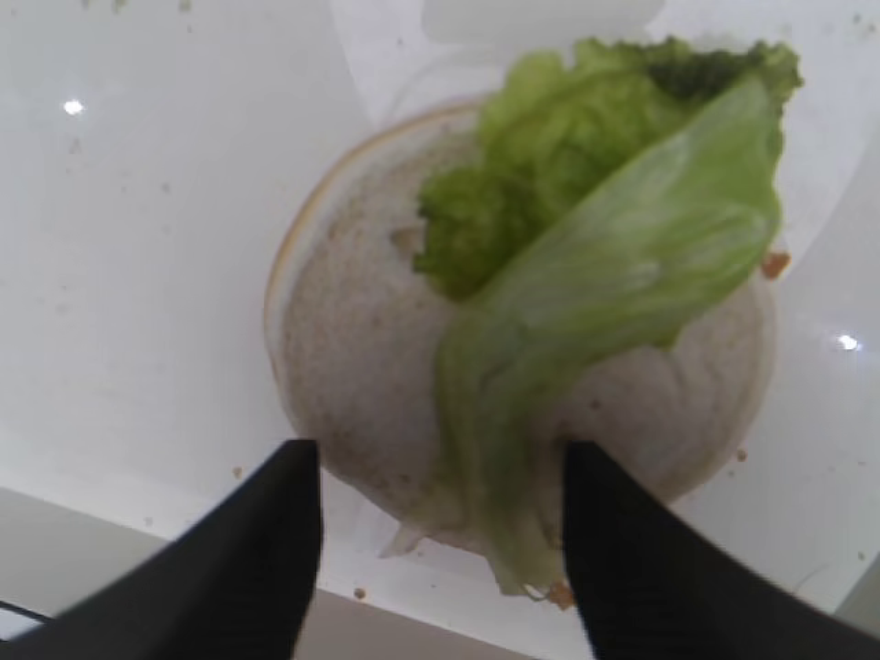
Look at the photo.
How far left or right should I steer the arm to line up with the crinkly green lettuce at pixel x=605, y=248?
Right: 2.3 cm
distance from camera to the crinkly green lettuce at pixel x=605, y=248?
Approximately 9.7 cm
